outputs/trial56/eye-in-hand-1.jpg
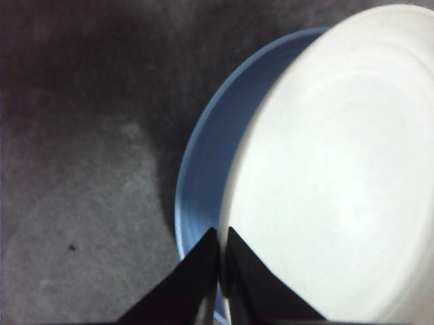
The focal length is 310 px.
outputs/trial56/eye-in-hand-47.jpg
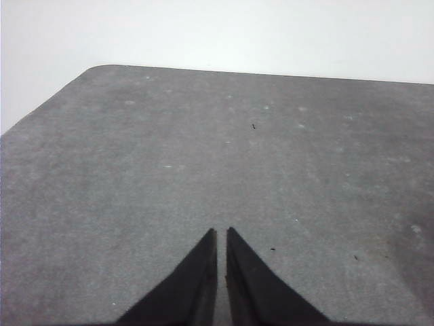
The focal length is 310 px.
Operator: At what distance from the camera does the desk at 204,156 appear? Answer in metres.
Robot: Depth: 0.401 metres.
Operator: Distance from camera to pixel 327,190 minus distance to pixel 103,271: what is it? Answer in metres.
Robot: Approximately 0.107 metres.
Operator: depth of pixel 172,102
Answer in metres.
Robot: I'd estimate 0.551 metres.
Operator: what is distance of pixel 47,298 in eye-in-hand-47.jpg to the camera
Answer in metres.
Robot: Approximately 0.223 metres.
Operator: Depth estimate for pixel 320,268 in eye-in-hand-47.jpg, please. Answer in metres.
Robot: Looks like 0.260 metres.
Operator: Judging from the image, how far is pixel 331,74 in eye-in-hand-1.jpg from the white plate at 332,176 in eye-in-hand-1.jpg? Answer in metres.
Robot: Around 0.046 metres.
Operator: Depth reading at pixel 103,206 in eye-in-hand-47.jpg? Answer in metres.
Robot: That's 0.308 metres.
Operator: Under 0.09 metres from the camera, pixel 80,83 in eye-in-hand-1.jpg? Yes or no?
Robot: No.
